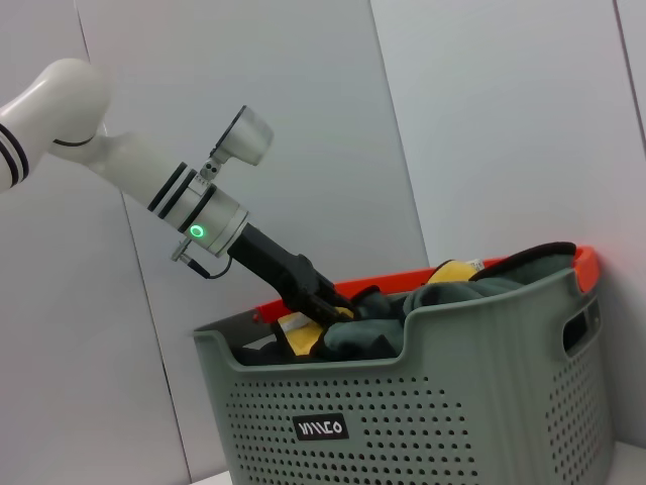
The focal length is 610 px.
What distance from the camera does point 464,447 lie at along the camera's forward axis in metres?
0.441

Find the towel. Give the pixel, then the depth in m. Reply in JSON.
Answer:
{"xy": [298, 331], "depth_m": 0.614}

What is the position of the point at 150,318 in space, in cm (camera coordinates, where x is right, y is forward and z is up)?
(-21.3, 73.2, -8.9)

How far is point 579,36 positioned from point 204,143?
433 millimetres

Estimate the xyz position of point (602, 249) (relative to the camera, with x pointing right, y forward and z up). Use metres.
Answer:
(0.250, 0.566, -0.004)

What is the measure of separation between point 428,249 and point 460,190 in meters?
0.132

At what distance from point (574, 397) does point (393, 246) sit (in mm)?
402

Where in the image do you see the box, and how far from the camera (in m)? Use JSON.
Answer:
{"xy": [454, 405], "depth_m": 0.439}

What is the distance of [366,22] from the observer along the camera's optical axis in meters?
0.831

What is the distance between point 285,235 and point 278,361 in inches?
10.95

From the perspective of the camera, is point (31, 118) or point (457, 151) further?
point (457, 151)

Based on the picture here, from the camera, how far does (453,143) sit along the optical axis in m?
0.741

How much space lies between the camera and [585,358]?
1.664ft

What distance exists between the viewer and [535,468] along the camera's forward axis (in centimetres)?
43.6

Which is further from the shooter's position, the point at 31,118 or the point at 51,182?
the point at 51,182

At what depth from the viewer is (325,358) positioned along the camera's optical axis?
20.71 inches

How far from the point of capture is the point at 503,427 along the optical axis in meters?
0.431

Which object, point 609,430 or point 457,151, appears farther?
point 457,151

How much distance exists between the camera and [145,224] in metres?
0.727
